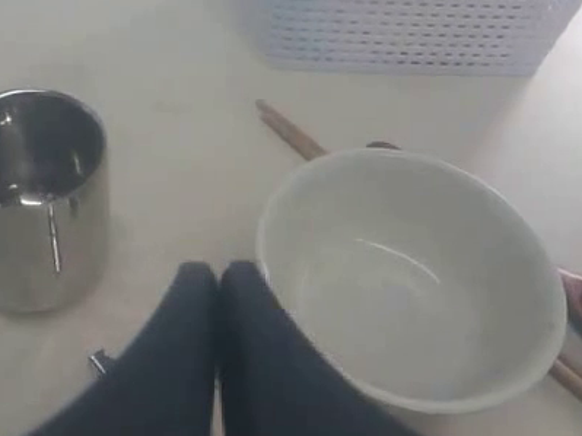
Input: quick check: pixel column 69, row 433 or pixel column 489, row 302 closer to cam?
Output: Pixel column 69, row 433
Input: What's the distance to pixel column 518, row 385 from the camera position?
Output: About 0.289 m
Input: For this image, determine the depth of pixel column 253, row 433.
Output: About 0.070 m
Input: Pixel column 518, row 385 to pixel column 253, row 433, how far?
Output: About 0.239 m
